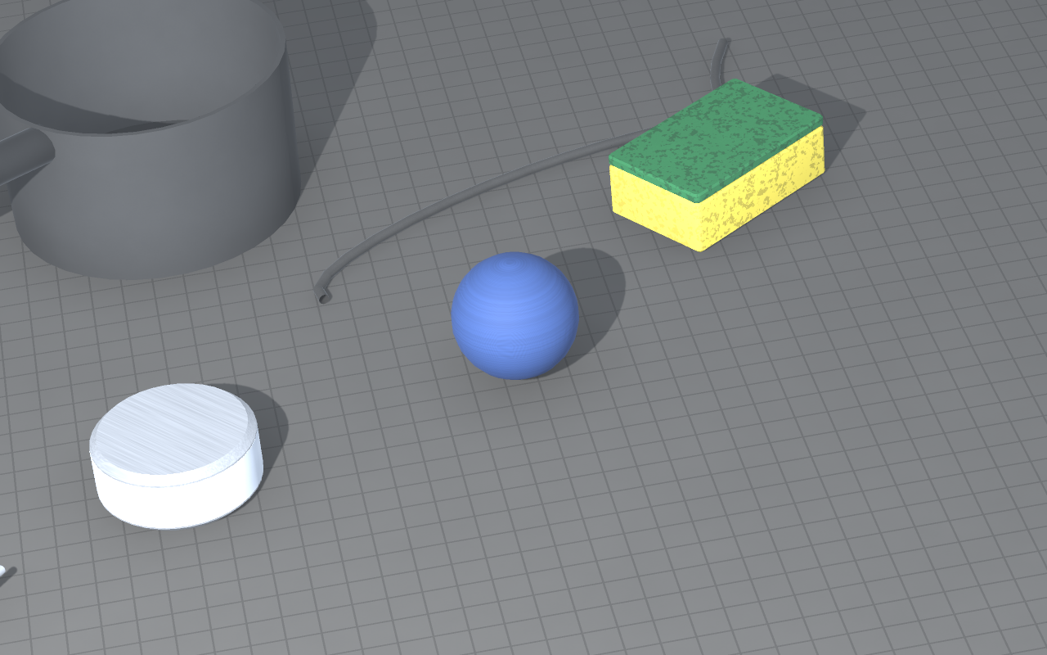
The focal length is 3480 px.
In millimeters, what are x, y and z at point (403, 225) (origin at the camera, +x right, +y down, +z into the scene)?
(-67, -57, 1943)

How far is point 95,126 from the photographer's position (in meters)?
2.04

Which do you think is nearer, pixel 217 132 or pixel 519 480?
pixel 519 480

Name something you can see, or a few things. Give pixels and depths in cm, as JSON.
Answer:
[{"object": "sponge", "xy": [716, 164], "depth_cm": 190.4}, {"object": "can", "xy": [177, 457], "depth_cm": 172.9}]

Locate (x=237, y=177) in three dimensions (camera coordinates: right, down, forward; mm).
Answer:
(-157, -83, 1913)

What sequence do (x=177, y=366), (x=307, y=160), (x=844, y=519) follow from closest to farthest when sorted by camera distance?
(x=844, y=519)
(x=177, y=366)
(x=307, y=160)

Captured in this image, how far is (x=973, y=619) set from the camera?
163.2cm

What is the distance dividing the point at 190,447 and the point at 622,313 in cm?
26.2

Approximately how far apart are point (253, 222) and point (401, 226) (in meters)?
0.08

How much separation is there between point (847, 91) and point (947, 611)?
18.75 inches

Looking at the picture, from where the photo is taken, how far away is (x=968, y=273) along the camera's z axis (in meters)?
1.87

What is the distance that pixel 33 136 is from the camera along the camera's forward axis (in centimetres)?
187.8

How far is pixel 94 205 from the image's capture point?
1900mm

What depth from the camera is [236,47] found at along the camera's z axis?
6.600 ft

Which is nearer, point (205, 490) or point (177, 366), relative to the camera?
point (205, 490)

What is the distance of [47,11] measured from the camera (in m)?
1.99

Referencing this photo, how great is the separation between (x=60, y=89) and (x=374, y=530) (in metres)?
0.43

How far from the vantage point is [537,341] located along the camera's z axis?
1781 millimetres
